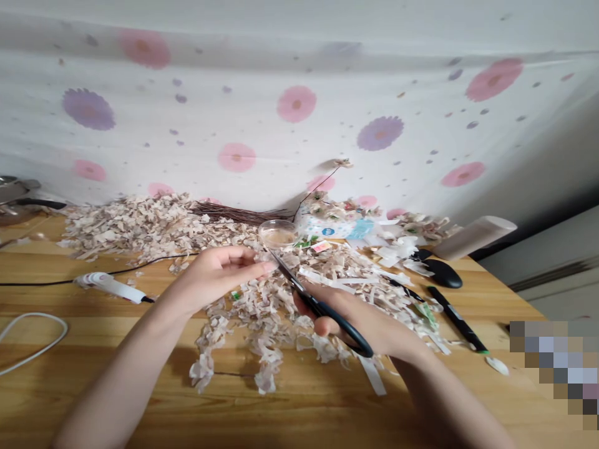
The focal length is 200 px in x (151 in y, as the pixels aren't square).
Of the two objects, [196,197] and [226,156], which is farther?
[196,197]

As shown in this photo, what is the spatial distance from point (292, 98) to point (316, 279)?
18.88 inches

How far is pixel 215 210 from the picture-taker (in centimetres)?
51.3

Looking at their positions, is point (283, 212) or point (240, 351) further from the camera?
point (283, 212)

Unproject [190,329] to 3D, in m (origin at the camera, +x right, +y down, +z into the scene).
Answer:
(-0.186, 0.241, 0.311)

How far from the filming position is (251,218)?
22.52 inches

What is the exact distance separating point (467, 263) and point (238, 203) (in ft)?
2.236

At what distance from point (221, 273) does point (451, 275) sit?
1.969ft

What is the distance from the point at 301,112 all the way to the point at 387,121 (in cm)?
18.7

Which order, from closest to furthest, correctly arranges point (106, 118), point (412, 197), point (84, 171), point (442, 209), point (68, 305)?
point (68, 305) → point (106, 118) → point (84, 171) → point (412, 197) → point (442, 209)

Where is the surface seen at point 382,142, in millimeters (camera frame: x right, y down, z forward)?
(184, -251, 508)

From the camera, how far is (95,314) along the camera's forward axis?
27.6cm

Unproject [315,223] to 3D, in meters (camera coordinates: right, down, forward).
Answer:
(0.038, -0.004, 0.549)

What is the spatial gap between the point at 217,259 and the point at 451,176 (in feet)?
2.282

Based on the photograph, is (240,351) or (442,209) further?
(442,209)

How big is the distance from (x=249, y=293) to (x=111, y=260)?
1.083 feet

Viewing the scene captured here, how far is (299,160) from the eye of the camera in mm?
502

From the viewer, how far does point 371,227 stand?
595 millimetres

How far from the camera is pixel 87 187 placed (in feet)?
1.426

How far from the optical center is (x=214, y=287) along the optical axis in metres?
0.164

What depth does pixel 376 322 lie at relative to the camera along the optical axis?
0.713 feet

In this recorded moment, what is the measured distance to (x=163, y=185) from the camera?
0.471 metres

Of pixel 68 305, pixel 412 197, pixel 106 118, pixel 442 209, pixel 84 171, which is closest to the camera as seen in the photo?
pixel 68 305
